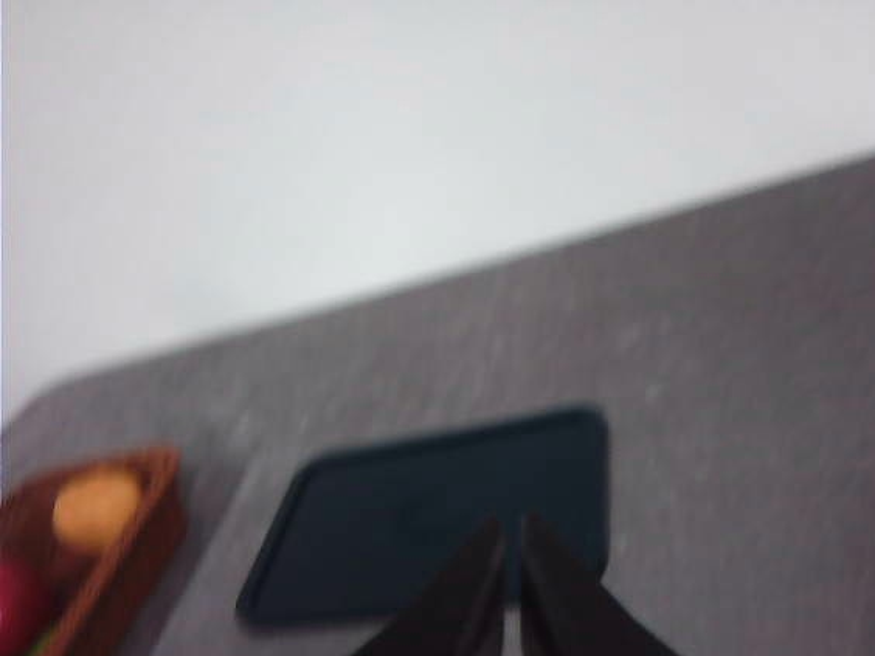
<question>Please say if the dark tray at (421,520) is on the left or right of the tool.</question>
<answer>left</answer>
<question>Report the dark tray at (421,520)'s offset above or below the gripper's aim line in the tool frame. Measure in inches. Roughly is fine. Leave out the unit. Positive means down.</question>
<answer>8</answer>
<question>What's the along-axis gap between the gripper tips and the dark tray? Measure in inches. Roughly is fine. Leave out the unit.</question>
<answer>13</answer>
